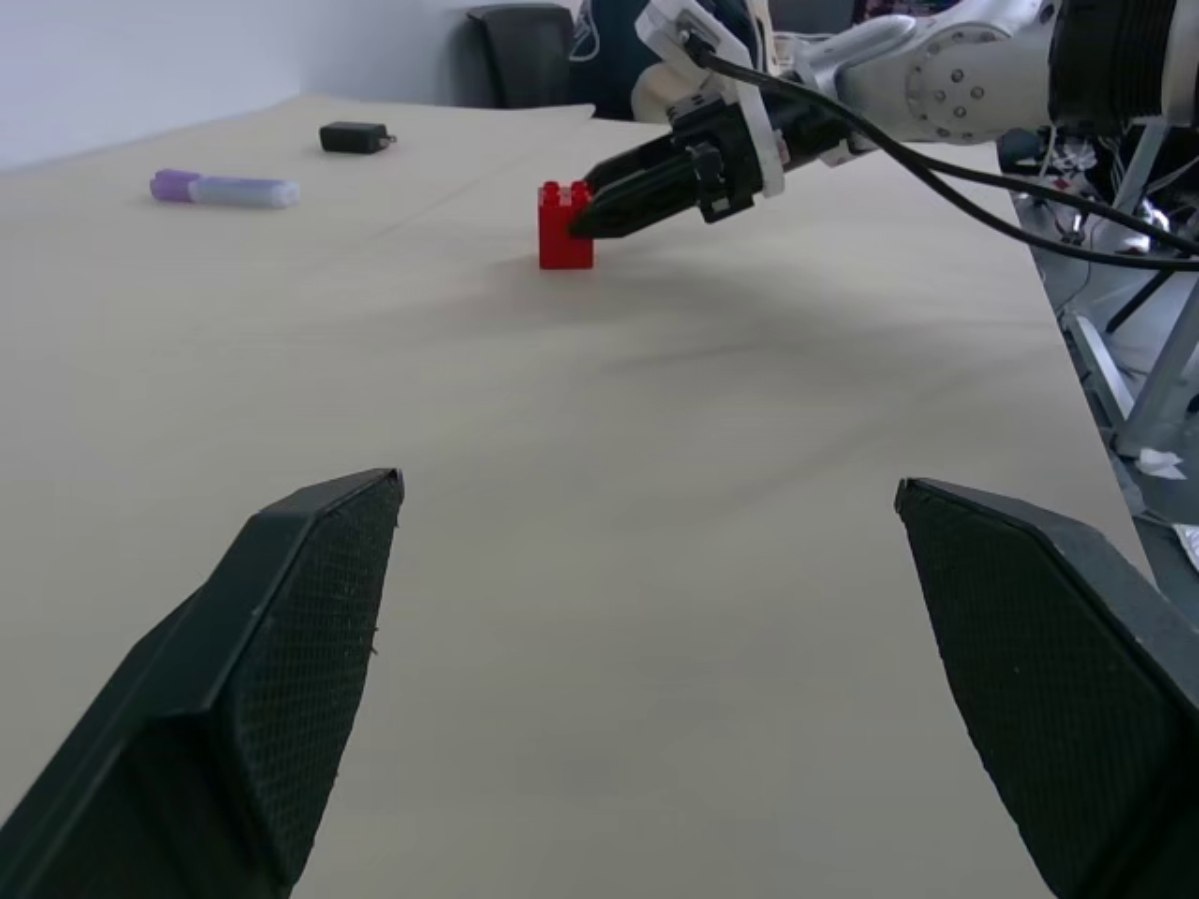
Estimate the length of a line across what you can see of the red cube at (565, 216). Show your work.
True size ≈ 4.6 cm
Opposite edges: (565, 186), (565, 268)
Size in pixels = 268 − 186 = 82 px
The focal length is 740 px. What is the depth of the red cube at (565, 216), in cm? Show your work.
Distance = focal length × true size ÷ size in pixels = 740 × 4.6 ÷ 82 = 41.5 cm
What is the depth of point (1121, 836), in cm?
6.1
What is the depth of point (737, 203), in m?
0.392
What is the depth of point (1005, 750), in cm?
7.5
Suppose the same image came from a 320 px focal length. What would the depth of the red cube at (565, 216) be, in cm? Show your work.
Distance = focal length × true size ÷ size in pixels = 320 × 4.6 ÷ 82 = 18.0 cm
